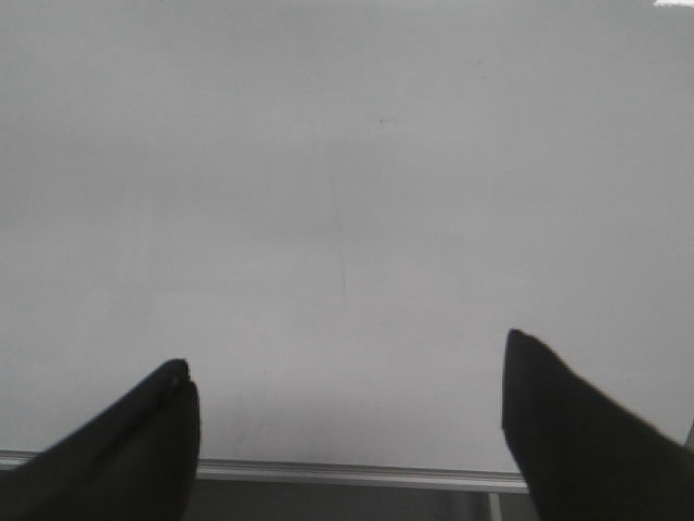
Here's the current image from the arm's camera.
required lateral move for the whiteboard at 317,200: left
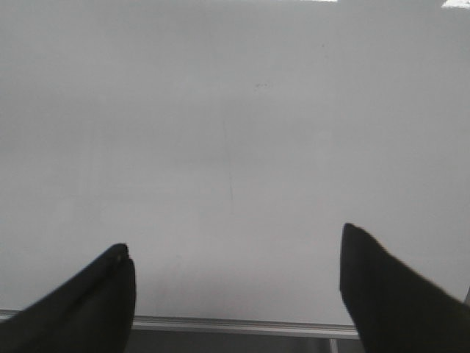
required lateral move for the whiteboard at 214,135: left
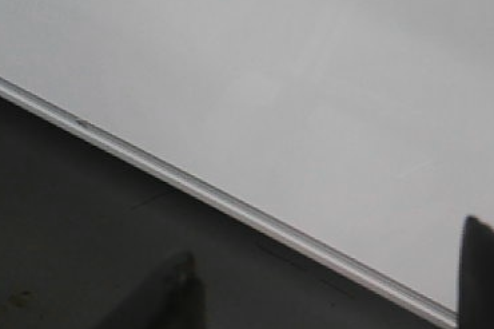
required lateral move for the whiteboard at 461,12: right
